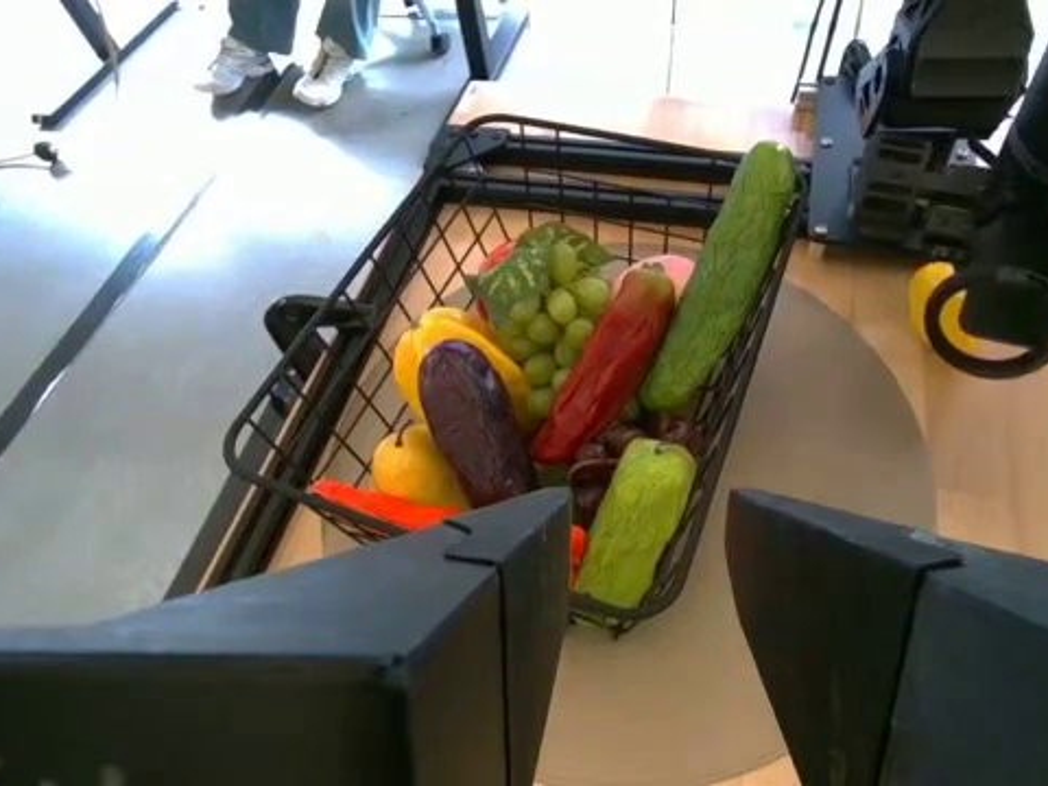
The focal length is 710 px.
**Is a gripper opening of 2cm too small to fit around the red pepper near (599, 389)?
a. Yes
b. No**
a.

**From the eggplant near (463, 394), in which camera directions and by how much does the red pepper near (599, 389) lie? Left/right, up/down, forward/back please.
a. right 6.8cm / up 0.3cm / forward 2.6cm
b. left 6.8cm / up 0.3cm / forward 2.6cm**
a.

